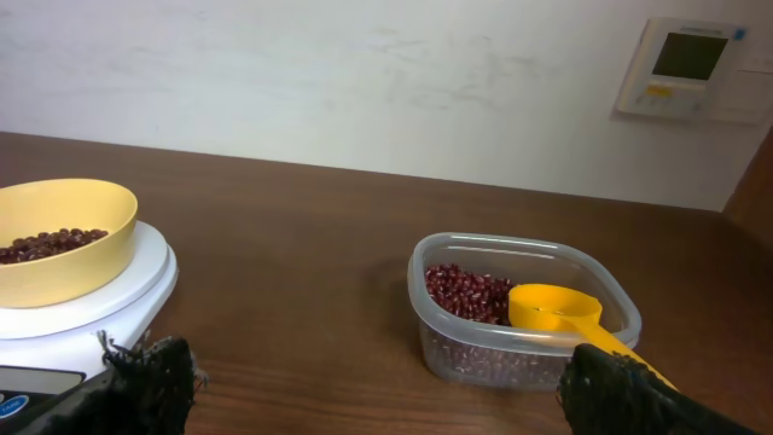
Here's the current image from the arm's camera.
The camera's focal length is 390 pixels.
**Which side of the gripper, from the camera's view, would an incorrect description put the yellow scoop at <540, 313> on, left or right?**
Left

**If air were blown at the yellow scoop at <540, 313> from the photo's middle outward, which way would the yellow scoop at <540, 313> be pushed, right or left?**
Right

